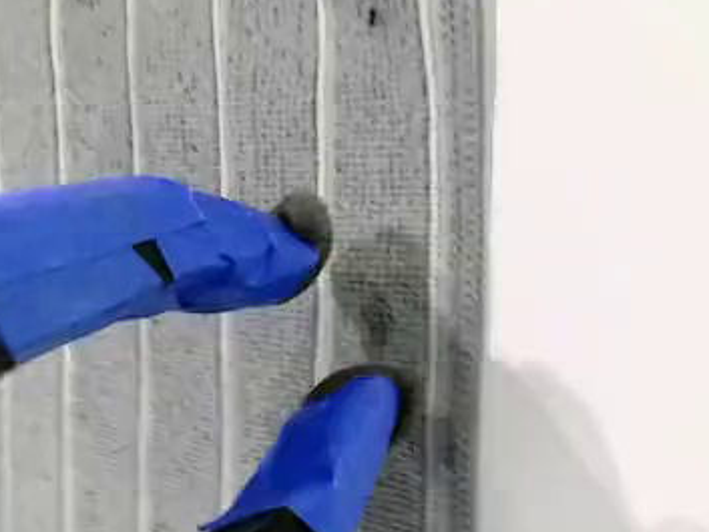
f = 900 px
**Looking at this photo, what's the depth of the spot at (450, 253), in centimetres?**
Somewhere near 14.5 cm.

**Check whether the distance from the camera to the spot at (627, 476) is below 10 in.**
yes

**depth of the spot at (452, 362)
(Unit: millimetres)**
The depth is 148 mm.

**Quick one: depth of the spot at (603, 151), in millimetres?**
It's roughly 131 mm from the lens.

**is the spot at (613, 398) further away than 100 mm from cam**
yes

